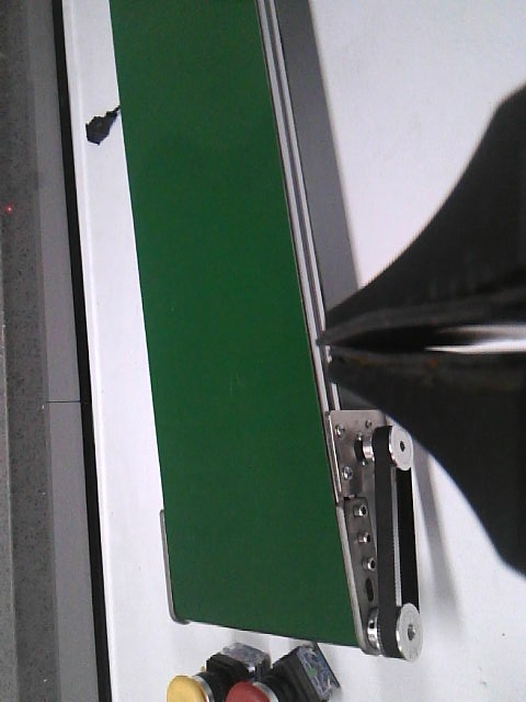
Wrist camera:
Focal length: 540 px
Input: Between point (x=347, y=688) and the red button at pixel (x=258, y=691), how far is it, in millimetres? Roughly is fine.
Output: They're about 77 mm apart.
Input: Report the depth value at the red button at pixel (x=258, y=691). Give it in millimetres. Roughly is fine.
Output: Looks like 334 mm.
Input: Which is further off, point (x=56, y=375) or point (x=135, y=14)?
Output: Point (x=56, y=375).
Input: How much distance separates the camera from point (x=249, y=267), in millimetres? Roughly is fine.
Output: That's 355 mm.
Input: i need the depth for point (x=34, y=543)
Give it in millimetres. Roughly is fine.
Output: 508 mm or so.
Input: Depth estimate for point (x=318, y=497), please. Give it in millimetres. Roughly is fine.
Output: 314 mm, roughly.
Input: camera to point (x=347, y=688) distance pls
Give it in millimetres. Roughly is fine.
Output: 372 mm, roughly.
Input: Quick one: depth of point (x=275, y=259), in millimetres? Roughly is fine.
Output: Around 341 mm.
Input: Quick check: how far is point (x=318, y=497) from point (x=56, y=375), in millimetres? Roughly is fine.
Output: It comes to 348 mm.
